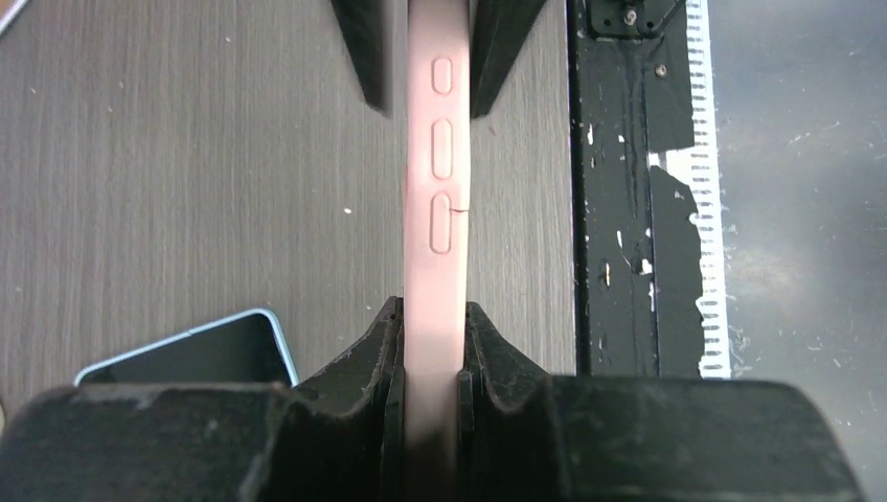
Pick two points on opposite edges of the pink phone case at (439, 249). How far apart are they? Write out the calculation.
Real size: about 1.2 cm
Edges: (405, 248), (467, 250)
Size in the image = sqrt((467 - 405)^2 + (250 - 248)^2) = 62 px
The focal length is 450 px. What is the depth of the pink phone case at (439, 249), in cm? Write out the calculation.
Distance from the camera = focal length * real size / size in the image = 450 * 1.2 / 62 = 8.7 cm
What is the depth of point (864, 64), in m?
0.431
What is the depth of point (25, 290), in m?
0.340
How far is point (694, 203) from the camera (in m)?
0.400
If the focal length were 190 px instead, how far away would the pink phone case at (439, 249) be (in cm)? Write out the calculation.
Distance from the camera = focal length * real size / size in the image = 190 * 1.2 / 62 = 3.7 cm
